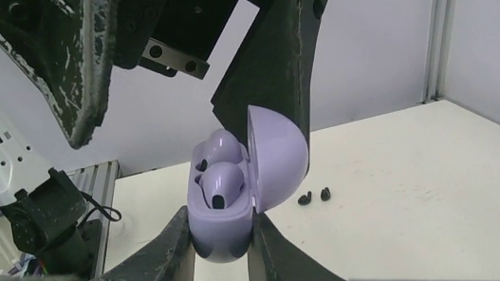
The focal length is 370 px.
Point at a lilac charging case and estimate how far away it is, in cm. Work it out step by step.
Pixel: (236, 181)
Edge pixels: (191, 235), (286, 118)
Span in the image = sqrt((286 - 191)^2 + (235 - 118)^2) = 151 px
Actual span ≈ 4.6 cm
Depth = focal length * actual span / span in the image = 370 * 4.6 / 151 = 11.3 cm
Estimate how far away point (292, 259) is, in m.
0.093
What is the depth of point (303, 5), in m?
0.147
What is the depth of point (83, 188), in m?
0.709
